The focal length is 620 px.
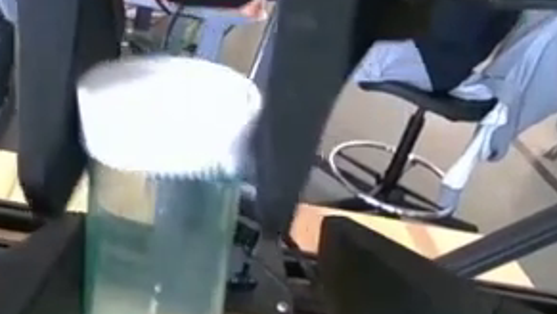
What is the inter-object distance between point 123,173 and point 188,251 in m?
0.017

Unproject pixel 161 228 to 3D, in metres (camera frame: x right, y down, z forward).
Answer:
(-0.019, 0.011, 0.097)

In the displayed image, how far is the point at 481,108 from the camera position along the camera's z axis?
59.42 inches

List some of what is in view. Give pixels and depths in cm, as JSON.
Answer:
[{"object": "pale green bottle", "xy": [155, 265], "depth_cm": 10.0}]

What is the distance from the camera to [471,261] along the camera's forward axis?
0.563 metres

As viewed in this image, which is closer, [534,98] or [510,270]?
[510,270]

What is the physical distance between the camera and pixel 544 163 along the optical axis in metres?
3.133

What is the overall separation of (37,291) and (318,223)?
63.7cm

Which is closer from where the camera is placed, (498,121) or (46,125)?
(46,125)

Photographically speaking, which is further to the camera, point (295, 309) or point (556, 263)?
point (556, 263)

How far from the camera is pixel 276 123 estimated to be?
10.3 centimetres

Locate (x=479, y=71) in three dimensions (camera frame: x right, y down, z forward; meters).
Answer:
(0.448, -0.197, 1.520)

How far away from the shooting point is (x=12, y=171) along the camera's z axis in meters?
0.621

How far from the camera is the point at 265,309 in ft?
1.791

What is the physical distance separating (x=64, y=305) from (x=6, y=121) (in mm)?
2073

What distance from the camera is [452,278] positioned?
0.087m

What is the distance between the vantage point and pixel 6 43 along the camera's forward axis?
1.745 m

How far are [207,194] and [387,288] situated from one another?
0.097 feet
